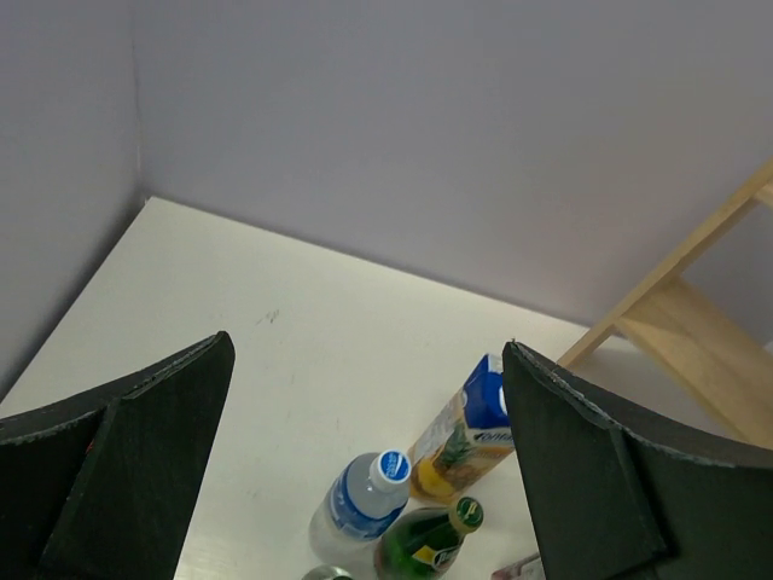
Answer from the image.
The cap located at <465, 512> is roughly 1.1 inches across.
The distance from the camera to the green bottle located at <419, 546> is 17.4 inches.
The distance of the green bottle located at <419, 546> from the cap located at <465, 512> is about 2.9 inches.
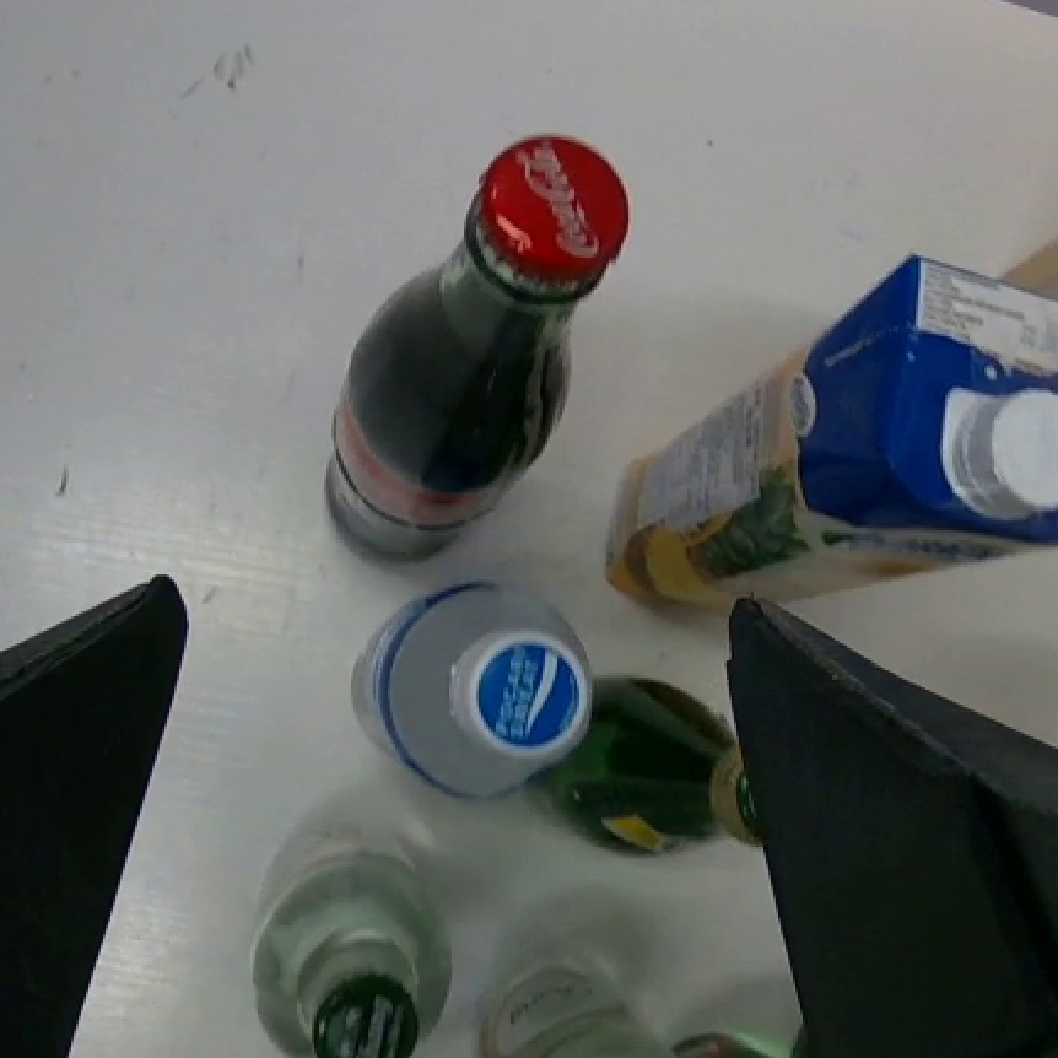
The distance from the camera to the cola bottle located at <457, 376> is 8.8 inches.
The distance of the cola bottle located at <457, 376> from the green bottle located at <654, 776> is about 6.2 inches.
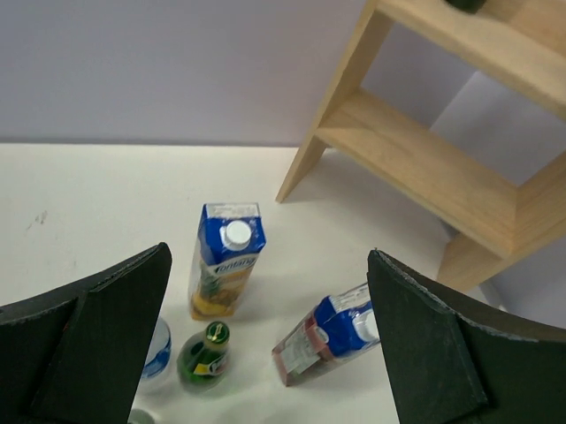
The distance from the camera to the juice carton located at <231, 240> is 15.0 inches.
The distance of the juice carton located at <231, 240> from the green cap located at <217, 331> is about 3.9 inches.
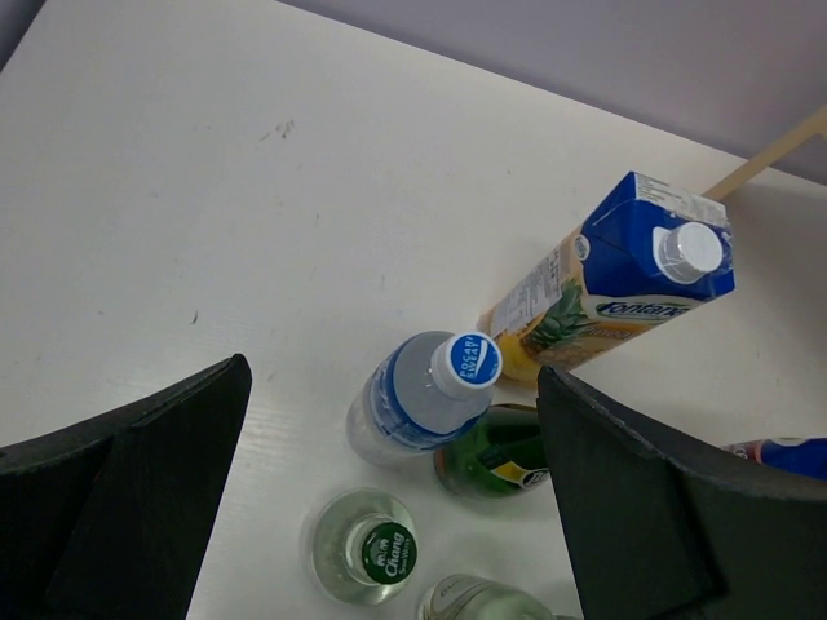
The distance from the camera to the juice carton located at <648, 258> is 10.7 inches.
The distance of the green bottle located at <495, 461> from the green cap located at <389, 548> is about 4.5 inches.
